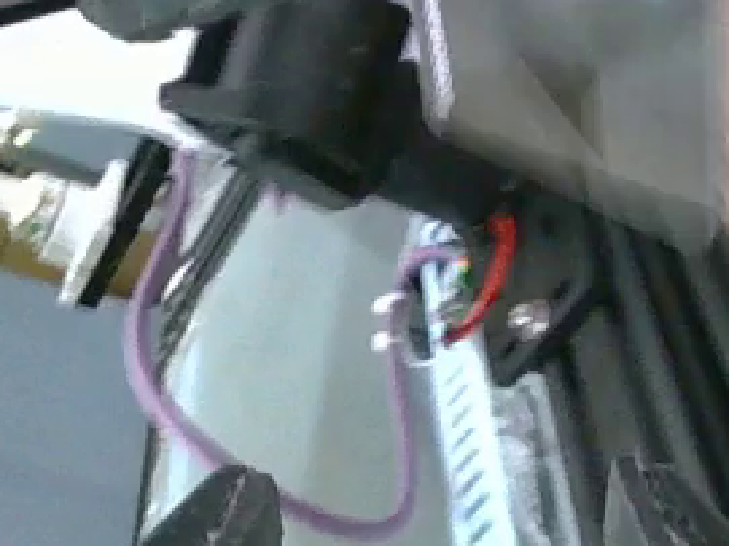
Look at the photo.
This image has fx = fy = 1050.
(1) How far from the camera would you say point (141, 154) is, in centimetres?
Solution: 145.6
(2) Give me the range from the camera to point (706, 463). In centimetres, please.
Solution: 31.0
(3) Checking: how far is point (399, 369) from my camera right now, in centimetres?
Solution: 50.4
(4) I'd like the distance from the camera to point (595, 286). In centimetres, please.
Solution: 37.7
